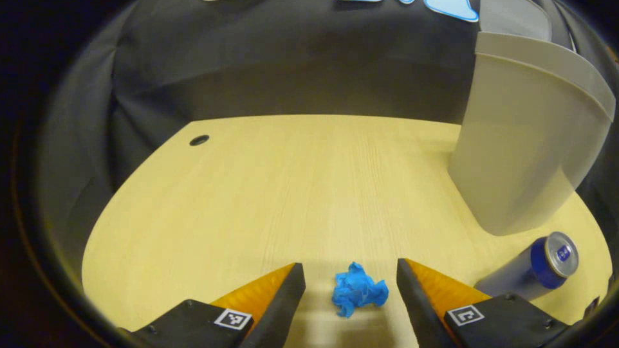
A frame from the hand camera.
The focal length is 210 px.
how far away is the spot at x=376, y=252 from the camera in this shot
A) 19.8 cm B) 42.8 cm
A) 19.8 cm

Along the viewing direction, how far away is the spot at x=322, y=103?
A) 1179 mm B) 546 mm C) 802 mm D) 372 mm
B) 546 mm

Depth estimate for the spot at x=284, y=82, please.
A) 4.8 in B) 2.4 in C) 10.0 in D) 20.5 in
D) 20.5 in

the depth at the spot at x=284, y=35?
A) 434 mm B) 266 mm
A) 434 mm

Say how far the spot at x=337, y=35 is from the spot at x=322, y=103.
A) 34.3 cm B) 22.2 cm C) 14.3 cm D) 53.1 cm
B) 22.2 cm

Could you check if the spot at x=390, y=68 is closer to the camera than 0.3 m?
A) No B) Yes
A) No

